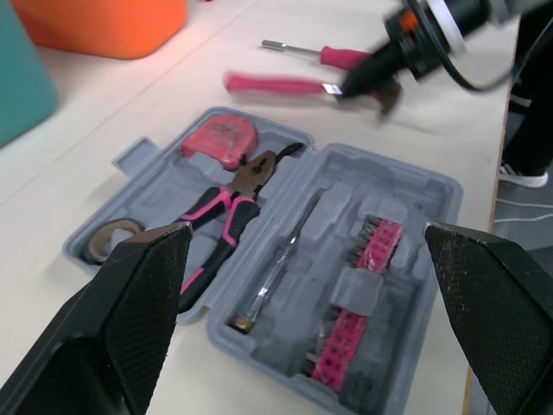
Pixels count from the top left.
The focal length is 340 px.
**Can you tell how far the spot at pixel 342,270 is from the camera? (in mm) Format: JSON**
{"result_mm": 244}

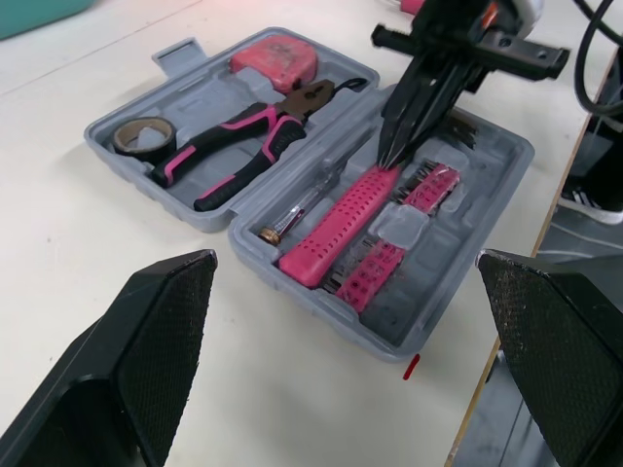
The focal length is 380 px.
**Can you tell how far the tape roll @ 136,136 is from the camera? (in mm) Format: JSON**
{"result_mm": 267}

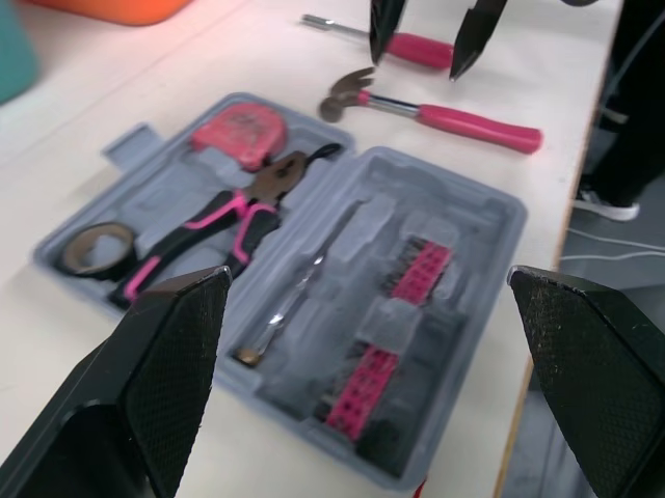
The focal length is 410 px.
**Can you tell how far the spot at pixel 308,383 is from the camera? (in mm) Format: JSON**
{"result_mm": 216}

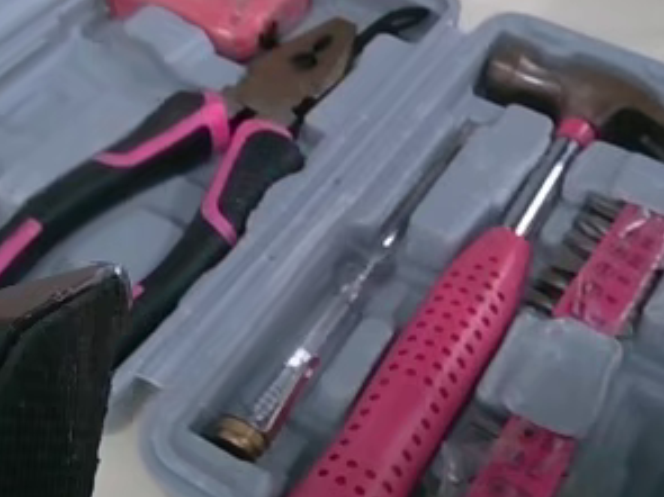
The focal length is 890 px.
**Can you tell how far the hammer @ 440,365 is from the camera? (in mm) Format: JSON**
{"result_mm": 221}

